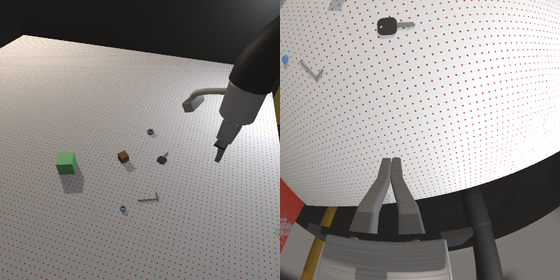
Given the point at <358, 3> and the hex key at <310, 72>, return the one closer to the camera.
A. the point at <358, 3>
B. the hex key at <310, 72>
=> A.
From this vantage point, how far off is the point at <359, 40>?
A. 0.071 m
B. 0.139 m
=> B.
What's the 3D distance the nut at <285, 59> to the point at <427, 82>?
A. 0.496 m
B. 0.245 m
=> B.
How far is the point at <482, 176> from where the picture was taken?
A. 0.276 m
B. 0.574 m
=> A.
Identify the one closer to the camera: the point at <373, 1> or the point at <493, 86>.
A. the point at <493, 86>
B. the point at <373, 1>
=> B.
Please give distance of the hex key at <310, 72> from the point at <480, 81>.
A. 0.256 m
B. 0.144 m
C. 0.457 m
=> A.
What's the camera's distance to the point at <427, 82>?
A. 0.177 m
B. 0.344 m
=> A.
